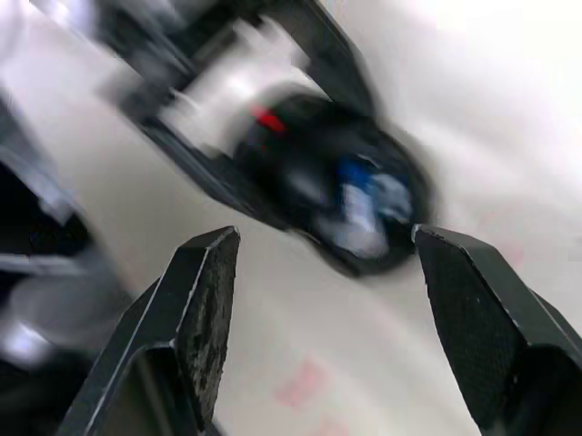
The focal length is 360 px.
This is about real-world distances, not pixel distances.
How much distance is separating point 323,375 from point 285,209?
2.84 inches

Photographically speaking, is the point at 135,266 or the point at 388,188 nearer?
the point at 388,188

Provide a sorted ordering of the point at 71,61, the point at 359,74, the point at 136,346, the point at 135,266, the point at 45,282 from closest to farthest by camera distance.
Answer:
1. the point at 136,346
2. the point at 359,74
3. the point at 135,266
4. the point at 71,61
5. the point at 45,282

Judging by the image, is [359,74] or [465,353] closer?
[465,353]

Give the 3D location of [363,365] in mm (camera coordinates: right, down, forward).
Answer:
(30, 63, 145)

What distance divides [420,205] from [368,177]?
0.026 meters

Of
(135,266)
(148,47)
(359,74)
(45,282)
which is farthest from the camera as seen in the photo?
(45,282)

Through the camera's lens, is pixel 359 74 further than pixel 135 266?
No

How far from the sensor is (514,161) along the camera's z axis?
0.505 ft

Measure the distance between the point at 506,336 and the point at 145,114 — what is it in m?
0.137

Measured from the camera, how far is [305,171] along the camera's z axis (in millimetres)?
148

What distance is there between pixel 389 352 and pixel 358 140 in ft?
0.293

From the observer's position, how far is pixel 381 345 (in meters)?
0.146

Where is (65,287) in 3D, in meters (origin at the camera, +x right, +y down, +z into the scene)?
(-0.215, 0.070, 0.333)

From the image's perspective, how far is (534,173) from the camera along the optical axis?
15.1cm

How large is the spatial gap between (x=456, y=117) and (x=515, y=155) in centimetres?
3.1

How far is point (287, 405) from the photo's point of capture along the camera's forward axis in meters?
0.147

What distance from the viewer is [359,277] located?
0.155m

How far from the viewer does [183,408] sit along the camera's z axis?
6.3cm

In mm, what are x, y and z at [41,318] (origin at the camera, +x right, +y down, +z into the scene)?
(-221, 92, 308)

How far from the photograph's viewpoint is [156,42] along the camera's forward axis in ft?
0.432

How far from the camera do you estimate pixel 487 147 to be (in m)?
0.158

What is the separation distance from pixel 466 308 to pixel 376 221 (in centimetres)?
7.3
